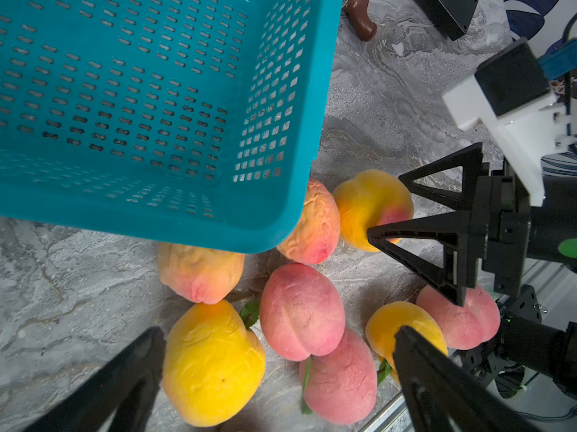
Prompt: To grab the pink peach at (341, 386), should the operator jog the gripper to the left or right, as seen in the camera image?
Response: Right

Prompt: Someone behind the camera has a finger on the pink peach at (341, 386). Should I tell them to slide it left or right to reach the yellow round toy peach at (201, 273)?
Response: Left

